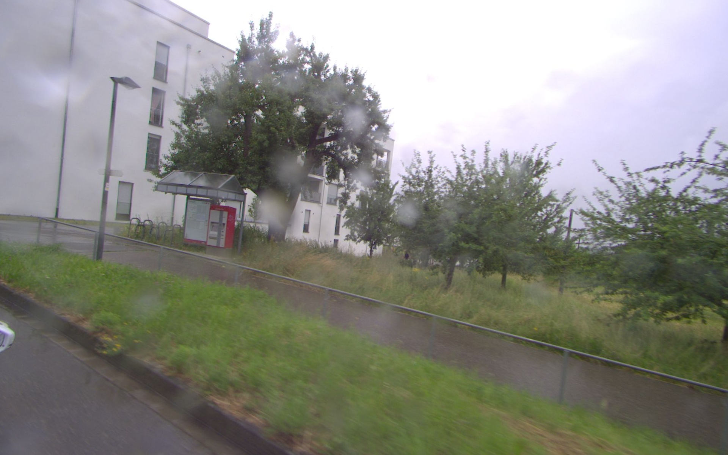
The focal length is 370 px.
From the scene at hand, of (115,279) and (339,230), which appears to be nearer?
(115,279)

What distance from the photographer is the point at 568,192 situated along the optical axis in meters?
20.7

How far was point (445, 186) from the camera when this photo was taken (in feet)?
53.7

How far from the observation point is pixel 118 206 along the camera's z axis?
2399 centimetres

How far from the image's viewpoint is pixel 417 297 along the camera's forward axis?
37.2 feet

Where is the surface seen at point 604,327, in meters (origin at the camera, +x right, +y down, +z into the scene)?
(6.69, 2.42, 10.50)

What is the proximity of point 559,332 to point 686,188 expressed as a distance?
652 cm

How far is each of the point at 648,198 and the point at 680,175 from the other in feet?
4.79

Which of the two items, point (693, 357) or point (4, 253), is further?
point (693, 357)

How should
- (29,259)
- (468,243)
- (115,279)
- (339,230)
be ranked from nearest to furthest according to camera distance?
(115,279) → (29,259) → (468,243) → (339,230)

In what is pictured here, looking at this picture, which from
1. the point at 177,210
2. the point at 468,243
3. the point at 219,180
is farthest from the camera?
the point at 177,210

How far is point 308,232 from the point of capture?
41.0 metres

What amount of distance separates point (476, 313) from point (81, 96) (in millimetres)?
24789

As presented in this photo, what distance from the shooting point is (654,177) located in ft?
44.3

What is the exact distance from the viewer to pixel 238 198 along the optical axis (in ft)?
47.3

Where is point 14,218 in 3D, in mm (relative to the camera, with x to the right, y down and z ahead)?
(-17307, -887, 18419)

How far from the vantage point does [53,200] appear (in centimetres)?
2125

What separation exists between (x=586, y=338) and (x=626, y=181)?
5538 mm

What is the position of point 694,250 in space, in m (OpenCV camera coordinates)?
(9.17, 0.35, 10.43)

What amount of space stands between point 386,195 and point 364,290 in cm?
1549

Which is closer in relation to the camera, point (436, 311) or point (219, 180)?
point (436, 311)

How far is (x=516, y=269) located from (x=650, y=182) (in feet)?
37.8

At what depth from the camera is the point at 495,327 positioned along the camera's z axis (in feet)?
32.4
